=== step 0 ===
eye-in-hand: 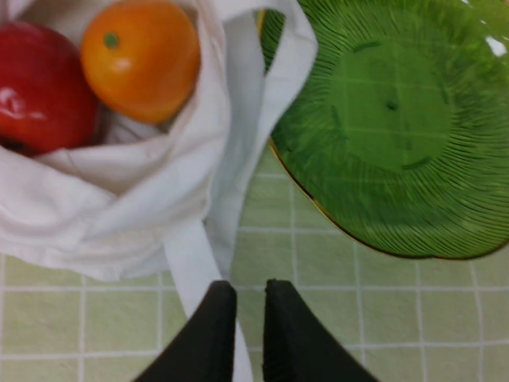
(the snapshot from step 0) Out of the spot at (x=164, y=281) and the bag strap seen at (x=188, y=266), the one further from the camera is the spot at (x=164, y=281).
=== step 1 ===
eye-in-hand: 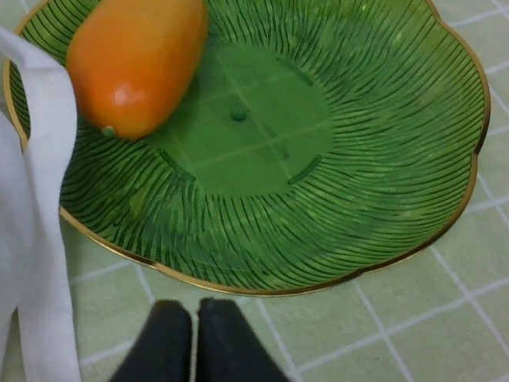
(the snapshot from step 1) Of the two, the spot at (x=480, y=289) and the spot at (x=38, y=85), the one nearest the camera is the spot at (x=38, y=85).
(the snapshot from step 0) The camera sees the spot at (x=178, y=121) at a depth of 273 millimetres.
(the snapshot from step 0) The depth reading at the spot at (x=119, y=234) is 252 millimetres.
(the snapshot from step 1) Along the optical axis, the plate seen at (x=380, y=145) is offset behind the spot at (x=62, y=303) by 80 millimetres.
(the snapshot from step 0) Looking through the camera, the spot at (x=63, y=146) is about 258 millimetres away.
